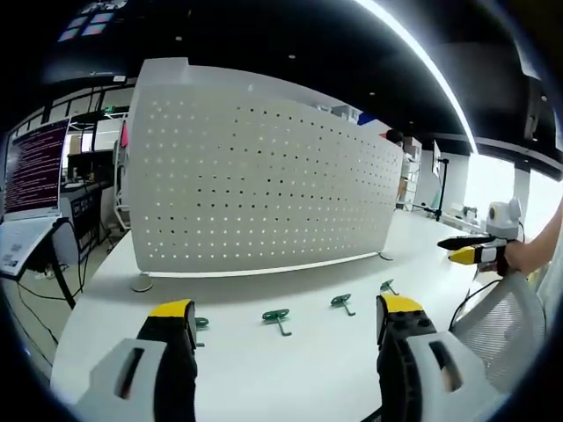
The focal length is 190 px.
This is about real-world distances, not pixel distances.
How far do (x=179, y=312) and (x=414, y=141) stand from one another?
18.354 feet

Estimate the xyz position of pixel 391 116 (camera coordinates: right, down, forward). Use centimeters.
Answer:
(239.8, -217.9, 320.5)

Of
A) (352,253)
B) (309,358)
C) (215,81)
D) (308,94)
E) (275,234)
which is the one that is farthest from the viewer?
(308,94)

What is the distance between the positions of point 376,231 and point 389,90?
3291mm

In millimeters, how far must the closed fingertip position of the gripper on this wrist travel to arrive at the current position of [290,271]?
316

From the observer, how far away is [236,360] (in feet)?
0.585

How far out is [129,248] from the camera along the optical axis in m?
0.373

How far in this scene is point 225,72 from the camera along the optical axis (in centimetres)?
212.3

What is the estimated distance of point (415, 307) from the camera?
0.076 metres

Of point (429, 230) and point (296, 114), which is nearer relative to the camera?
point (296, 114)

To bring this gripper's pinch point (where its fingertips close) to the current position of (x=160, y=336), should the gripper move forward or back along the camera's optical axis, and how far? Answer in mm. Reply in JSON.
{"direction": "back", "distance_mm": 67}

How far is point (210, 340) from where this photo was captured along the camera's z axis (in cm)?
20.2

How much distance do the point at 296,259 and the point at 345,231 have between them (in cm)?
15.4

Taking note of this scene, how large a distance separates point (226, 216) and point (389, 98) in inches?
148.38

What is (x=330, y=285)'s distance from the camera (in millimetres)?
384

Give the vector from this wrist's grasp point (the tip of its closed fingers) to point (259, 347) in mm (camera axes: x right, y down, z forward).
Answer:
(-31, 133, 83)

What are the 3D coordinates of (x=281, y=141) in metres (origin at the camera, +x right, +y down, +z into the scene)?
(-0.006, -0.141, 0.338)

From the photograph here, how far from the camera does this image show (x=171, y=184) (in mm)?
277

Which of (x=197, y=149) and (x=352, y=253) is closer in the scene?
(x=197, y=149)

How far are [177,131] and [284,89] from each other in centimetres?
301.0

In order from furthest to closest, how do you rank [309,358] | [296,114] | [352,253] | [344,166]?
[352,253], [344,166], [296,114], [309,358]

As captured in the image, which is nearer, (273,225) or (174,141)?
(174,141)

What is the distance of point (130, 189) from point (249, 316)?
303 millimetres

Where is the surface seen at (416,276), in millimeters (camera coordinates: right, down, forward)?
(394, 184, 428)

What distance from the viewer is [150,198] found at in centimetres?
26.7

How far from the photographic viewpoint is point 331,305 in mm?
316

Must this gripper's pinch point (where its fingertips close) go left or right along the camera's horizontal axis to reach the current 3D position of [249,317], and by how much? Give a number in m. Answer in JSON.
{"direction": "left", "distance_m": 0.053}
